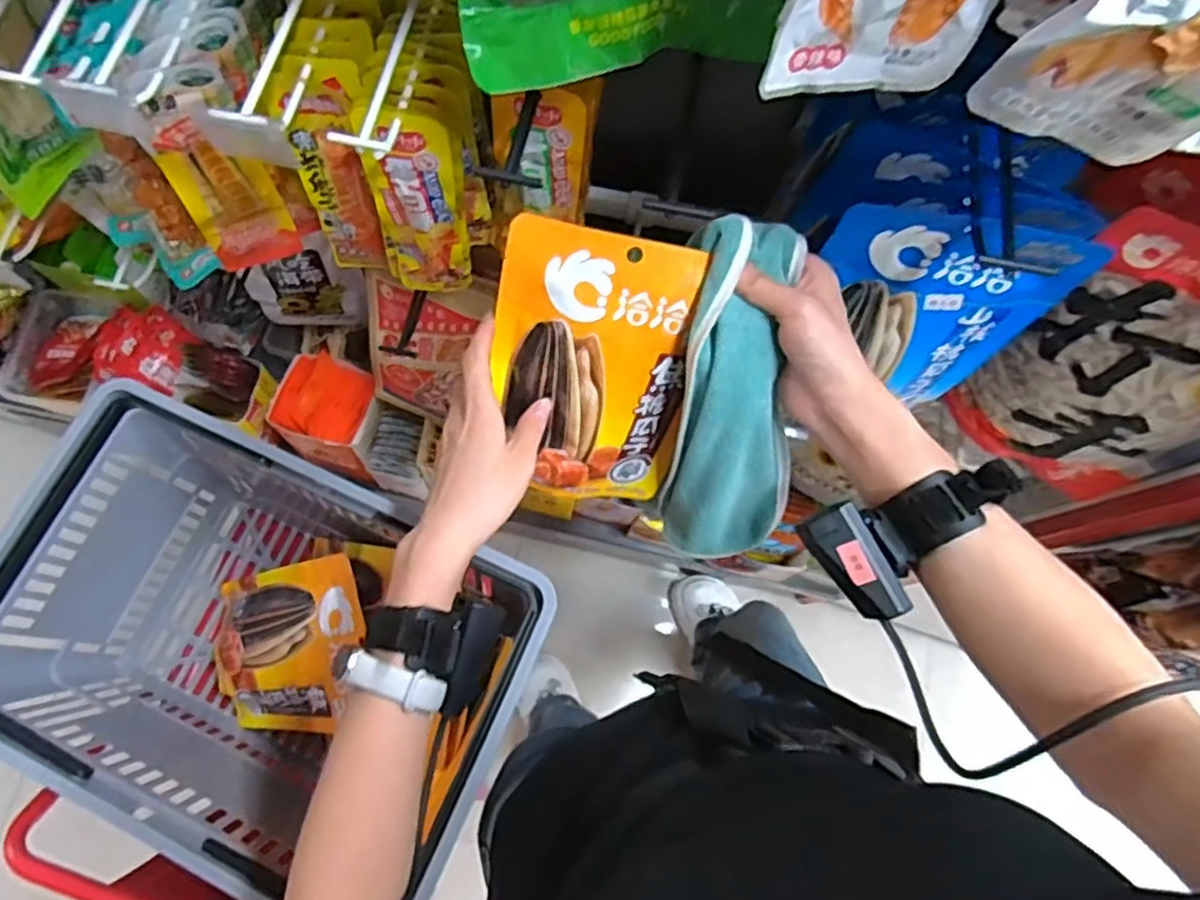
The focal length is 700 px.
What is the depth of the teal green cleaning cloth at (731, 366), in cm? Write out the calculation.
Edge pixels: (759, 221), (714, 557)
Physical span ~ 22.9 cm
Span in pixels = sqrt((759 - 714)**2 + (557 - 221)**2) = 339 px
Depth = focal length * physical span / span in pixels = 700 * 22.9 / 339 = 47.3 cm
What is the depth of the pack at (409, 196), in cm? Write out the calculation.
Edge pixels: (415, 101), (430, 291)
Physical span ~ 15.9 cm
Span in pixels = sqrt((430 - 415)**2 + (291 - 101)**2) = 191 px
Depth = focal length * physical span / span in pixels = 700 * 15.9 / 191 = 58.3 cm
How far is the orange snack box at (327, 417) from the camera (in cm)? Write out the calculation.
Edge pixels: (325, 351), (326, 468)
Physical span ~ 17.3 cm
Span in pixels = sqrt((326 - 325)**2 + (468 - 351)**2) = 117 px
Depth = focal length * physical span / span in pixels = 700 * 17.3 / 117 = 103.5 cm
